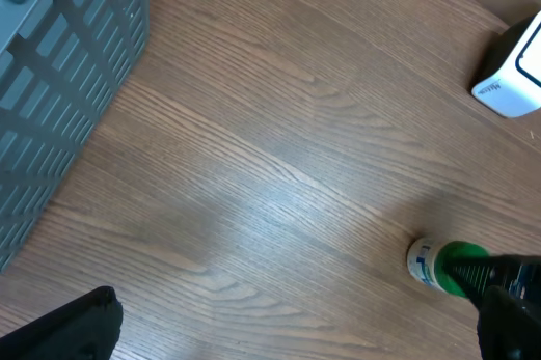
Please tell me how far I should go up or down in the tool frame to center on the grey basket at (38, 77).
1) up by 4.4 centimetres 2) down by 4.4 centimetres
1
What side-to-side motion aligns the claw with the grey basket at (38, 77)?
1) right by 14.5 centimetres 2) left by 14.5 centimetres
2
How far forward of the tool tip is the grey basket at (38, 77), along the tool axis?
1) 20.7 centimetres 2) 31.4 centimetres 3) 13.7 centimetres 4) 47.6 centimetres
3
